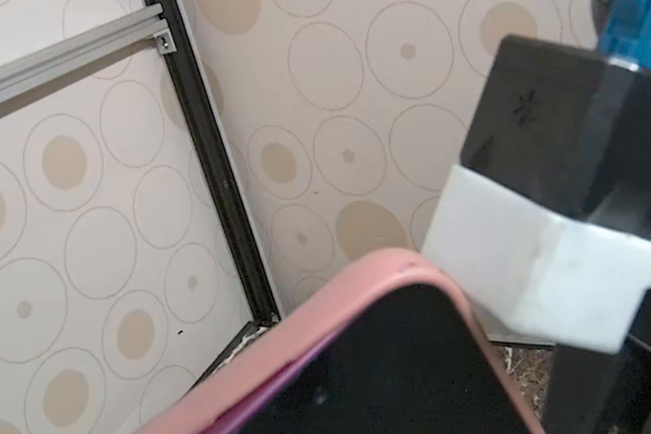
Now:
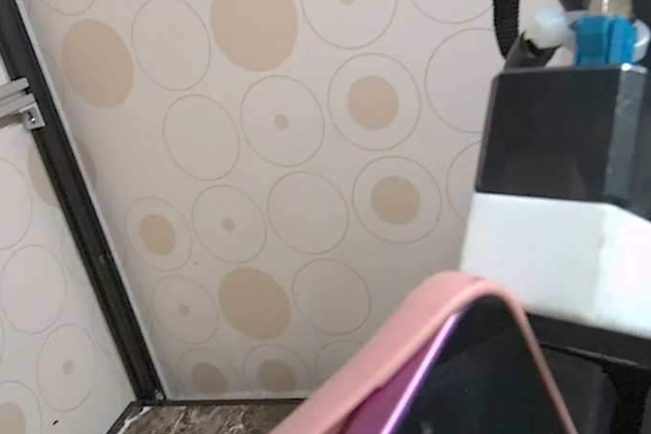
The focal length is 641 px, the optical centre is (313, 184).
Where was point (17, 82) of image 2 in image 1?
[152, 7]
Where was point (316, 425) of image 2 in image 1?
moved
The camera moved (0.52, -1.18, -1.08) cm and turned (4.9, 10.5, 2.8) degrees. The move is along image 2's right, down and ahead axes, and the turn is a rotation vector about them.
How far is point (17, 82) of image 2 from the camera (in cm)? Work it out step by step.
Same point in image 1: (152, 7)
Lens distortion: small, but non-square pixels can throw off triangulation
Depth by eye ≈ 79.9 cm
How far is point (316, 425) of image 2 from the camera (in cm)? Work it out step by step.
Same point in image 1: it moved, so can't triangulate
Depth by eye ≈ 9.8 cm
